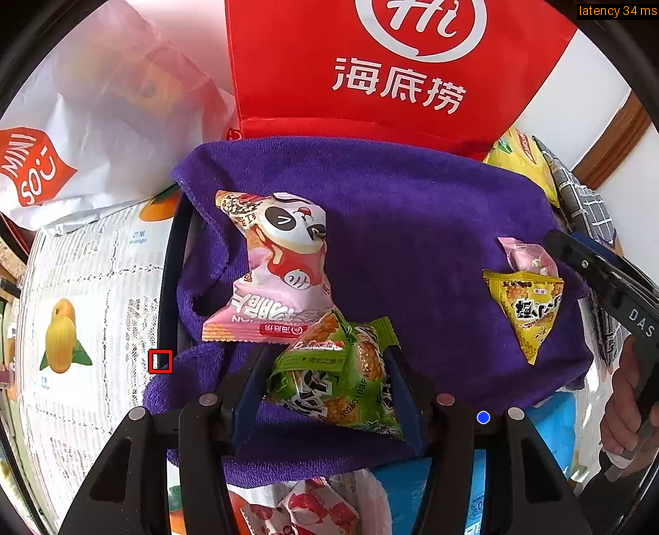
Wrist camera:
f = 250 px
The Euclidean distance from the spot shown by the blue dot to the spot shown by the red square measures 141 mm.
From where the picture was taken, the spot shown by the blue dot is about 65 mm away.
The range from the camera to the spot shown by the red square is 103 mm.
